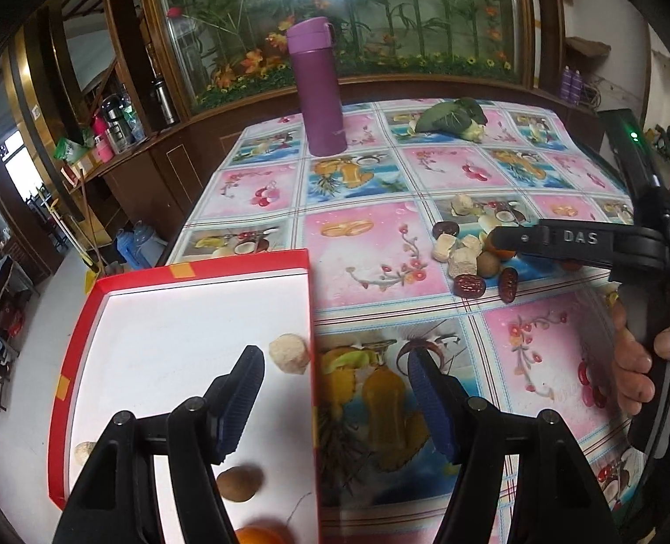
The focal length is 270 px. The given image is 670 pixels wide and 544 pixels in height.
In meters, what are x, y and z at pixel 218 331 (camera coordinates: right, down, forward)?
(-0.096, 0.049, 0.204)

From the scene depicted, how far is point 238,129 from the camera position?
3.761 feet

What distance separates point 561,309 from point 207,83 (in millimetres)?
1547

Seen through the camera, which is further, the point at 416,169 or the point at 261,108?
the point at 261,108

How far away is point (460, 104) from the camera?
0.375m

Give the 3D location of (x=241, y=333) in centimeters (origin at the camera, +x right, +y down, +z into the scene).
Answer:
(-7.4, 4.9, 20.2)

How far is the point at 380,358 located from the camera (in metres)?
0.182

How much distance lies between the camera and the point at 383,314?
20.6cm

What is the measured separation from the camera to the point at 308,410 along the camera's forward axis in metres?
0.160

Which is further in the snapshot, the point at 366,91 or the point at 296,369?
the point at 366,91

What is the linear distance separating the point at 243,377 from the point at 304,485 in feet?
0.324

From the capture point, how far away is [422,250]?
0.798 feet

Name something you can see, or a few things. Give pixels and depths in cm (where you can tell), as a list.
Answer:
- red tray [186,272]: 22.8 cm
- patterned tablecloth [374,245]: 25.6 cm
- orange [262,540]
- pale crumbly ball [289,353]: 17.3 cm
- brown round fruit [240,482]: 11.2 cm

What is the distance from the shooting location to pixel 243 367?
9.8 centimetres

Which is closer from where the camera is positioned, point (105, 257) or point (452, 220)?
point (452, 220)

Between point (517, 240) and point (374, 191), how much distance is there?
7.43 inches

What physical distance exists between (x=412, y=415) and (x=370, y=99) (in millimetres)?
1280

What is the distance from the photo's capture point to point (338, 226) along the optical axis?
281 millimetres
